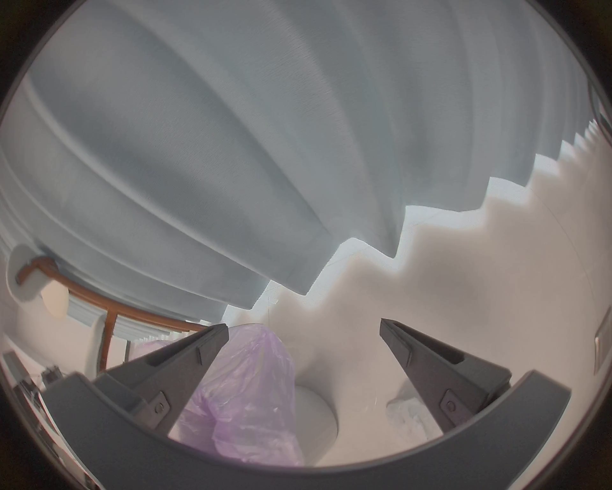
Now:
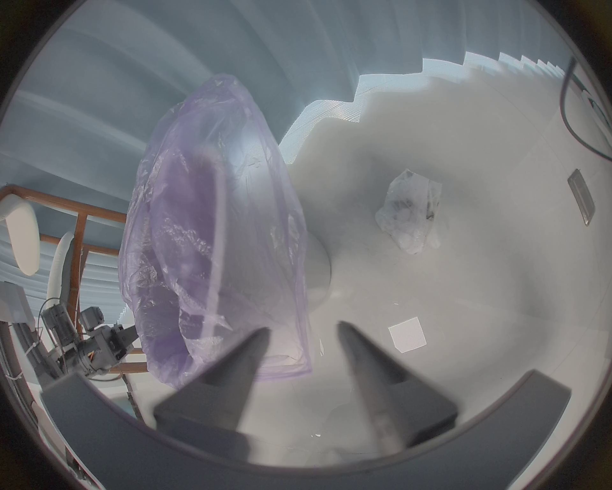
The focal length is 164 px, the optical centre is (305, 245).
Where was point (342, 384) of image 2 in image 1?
out of view
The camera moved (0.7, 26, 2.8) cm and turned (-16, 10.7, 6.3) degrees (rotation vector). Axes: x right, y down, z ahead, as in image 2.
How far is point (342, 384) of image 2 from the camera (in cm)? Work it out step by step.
Same point in image 1: out of view, so can't triangulate
Depth ≈ 26.8 cm
